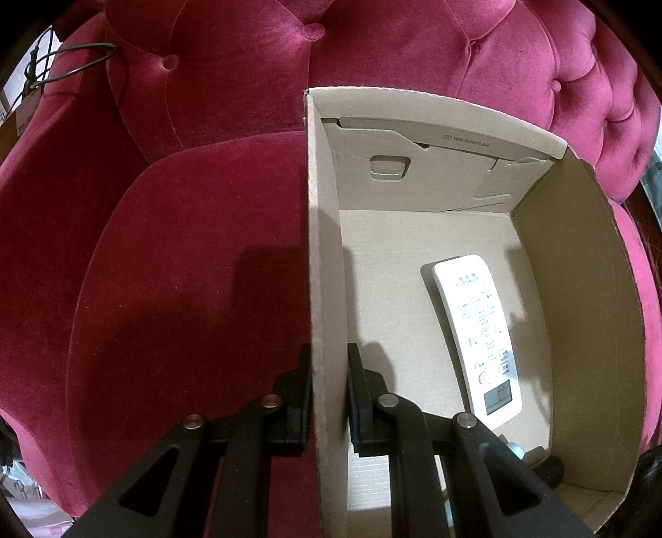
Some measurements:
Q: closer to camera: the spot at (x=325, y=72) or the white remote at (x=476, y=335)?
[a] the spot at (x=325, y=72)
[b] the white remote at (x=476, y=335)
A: [b]
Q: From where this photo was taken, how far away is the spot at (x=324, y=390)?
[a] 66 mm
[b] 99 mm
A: [a]
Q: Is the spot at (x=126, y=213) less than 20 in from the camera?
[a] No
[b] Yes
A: [b]
